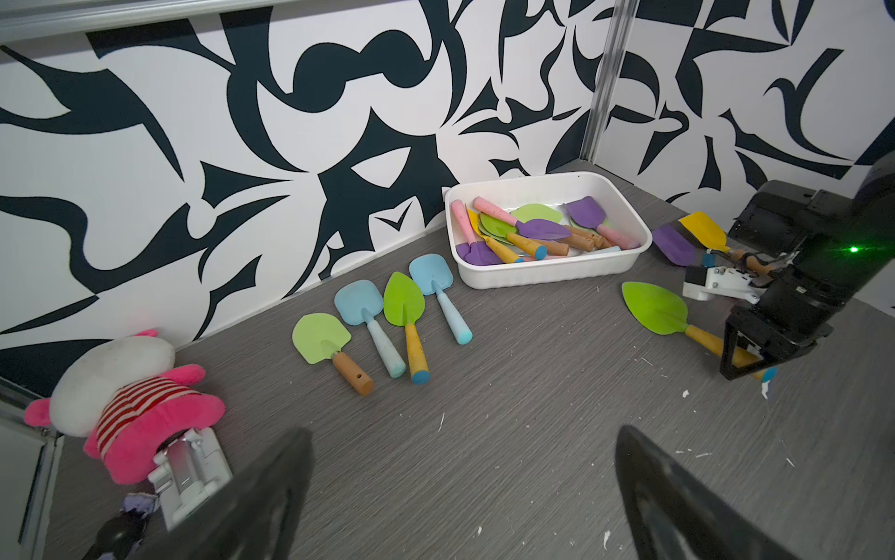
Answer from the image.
> Which has the larger distance to the camera, the white storage box or the pink plush toy? Tell me briefly.
Looks like the white storage box.
> Would the white storage box go between two walls 8 inches apart?
no
> Give me the direct distance from the pink plush toy located at 122,401 to the white storage box located at 554,189. Round it. Tell me briefly.
About 30 inches, straight-line.
